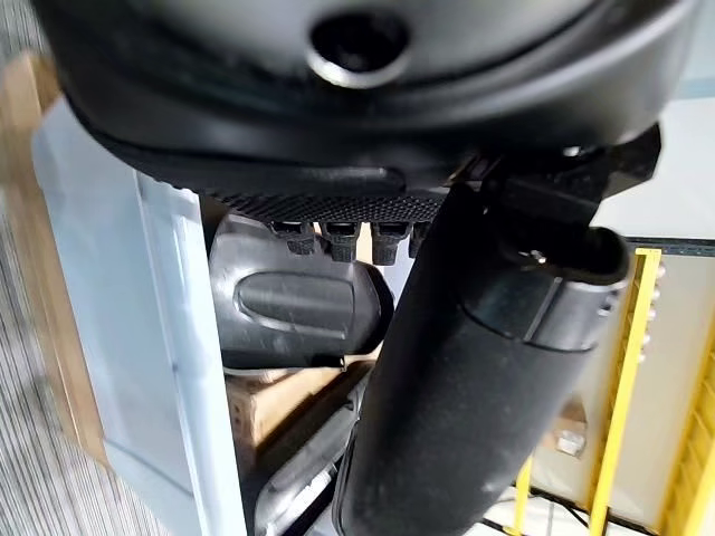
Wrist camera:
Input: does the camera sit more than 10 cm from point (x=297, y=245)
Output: Yes
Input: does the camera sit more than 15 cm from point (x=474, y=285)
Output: No
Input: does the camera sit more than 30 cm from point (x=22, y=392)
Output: Yes
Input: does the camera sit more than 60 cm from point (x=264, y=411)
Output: No
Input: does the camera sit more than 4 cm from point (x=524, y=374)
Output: Yes
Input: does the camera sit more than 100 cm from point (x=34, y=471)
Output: No
